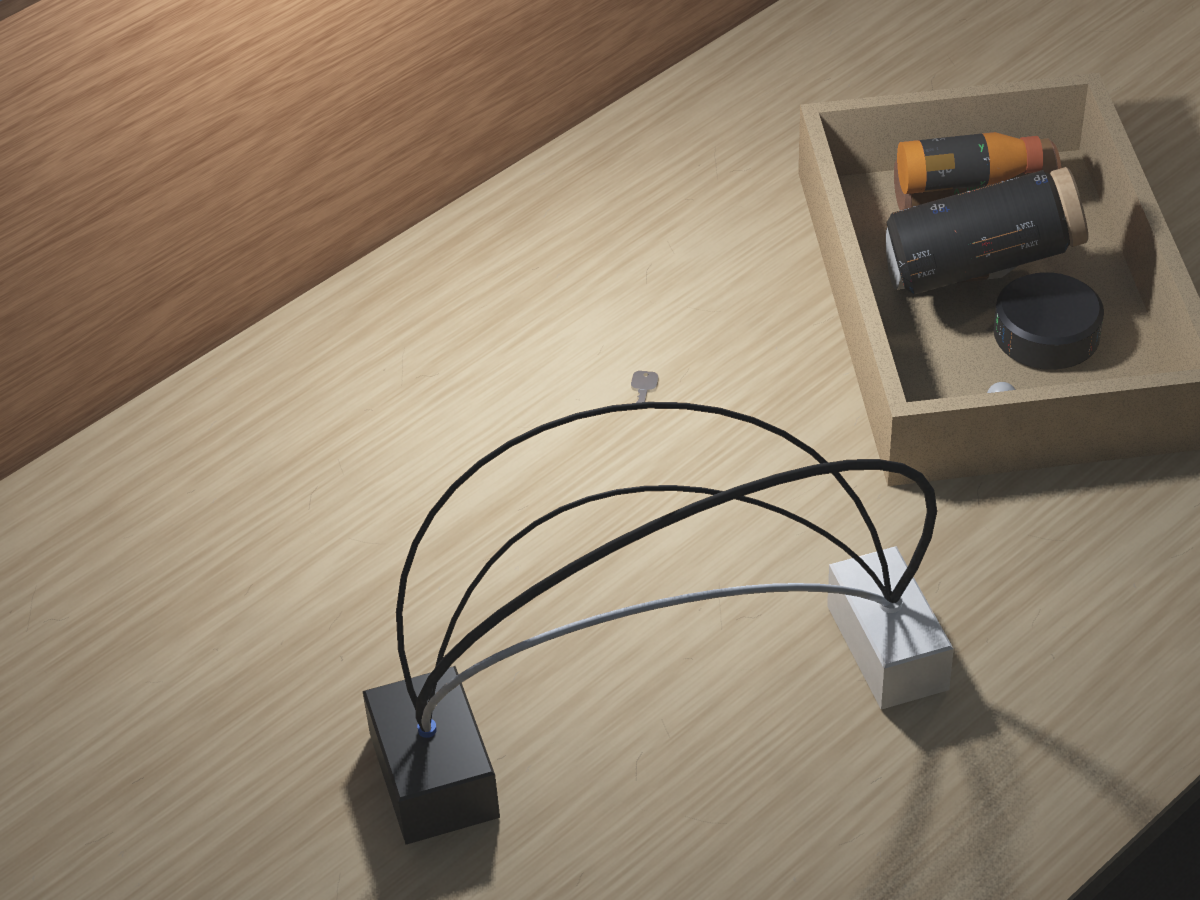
The jar located at (987,229) — depth? Use feet. Tell me briefly. Estimated at 6.1 feet.
Compute the depth of the spot at (748,141) in camera coordinates. Use feet. Tell me briefly. 7.0 feet or so.
How far away from the viewer does the can located at (1048,320) sit? Use feet. Tell me briefly. About 6.2 feet from the camera.
What's the distance from my viewpoint to the spot at (714,861)? Use feet. Tell me briefly. 5.3 feet.
